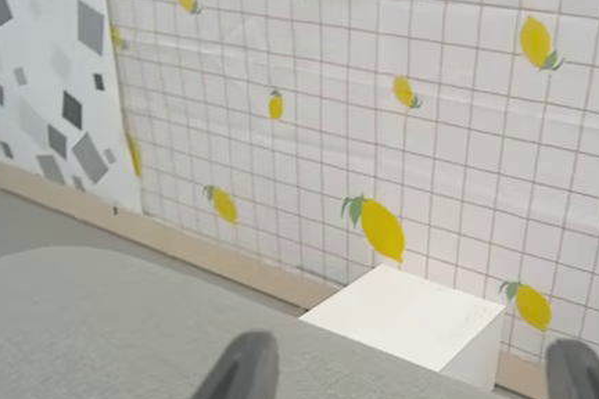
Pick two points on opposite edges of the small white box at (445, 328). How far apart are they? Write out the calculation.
Physical span ≈ 24.3 cm
Endpoints: (343, 289), (501, 350)
Span in the image = √((501 − 343)² + (350 − 289)²) = 169 px
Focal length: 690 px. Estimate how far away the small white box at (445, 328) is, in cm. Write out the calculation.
Depth = focal length × physical span ÷ span in the image = 690 × 24.3 ÷ 169 = 99.2 cm
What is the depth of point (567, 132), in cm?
83.4
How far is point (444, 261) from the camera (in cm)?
101.4
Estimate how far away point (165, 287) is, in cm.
56.3
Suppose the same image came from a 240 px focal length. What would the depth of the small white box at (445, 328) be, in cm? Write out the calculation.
Depth = focal length × physical span ÷ span in the image = 240 × 24.3 ÷ 169 = 34.5 cm
